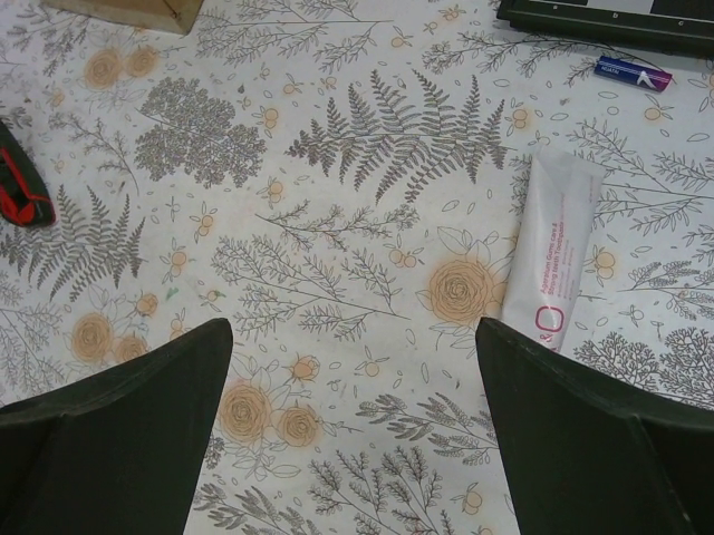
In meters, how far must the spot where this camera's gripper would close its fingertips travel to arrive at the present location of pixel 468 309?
0.15

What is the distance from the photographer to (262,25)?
35.2 cm

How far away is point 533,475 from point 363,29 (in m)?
0.33

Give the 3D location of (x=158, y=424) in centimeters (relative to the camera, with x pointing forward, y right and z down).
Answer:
(9.5, -4.3, 3.3)

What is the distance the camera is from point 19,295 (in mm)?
373

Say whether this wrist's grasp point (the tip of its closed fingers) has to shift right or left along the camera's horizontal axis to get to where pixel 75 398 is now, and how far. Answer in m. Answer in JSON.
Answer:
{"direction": "left", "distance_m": 0.051}

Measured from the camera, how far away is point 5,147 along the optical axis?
0.38 metres

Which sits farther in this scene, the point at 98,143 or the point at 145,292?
the point at 98,143

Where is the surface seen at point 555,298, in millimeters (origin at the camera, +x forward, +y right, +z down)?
(245, 111, 14)

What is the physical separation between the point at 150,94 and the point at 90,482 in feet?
1.24

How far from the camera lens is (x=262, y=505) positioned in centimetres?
29.5

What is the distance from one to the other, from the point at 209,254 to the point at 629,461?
1.022 ft

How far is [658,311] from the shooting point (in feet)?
0.83

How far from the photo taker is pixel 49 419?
65mm

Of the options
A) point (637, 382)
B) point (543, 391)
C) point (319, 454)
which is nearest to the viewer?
point (543, 391)

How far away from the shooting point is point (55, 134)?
1.281ft

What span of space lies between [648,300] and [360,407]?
18.7cm

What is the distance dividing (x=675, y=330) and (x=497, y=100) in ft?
0.59

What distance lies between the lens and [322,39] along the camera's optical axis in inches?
13.22

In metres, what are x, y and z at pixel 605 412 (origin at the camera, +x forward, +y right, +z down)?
(0.072, 0.041, 0.023)

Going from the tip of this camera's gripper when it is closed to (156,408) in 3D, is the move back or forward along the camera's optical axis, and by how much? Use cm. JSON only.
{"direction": "back", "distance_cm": 5.5}

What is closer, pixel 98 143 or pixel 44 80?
pixel 98 143

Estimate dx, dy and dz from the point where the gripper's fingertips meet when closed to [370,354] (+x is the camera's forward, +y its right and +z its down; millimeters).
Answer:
(143, 10, 36)

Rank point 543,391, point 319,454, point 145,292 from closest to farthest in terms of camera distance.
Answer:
point 543,391 < point 319,454 < point 145,292

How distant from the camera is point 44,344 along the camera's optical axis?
359 mm

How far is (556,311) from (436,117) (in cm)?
15.4

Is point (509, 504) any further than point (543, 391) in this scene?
Yes
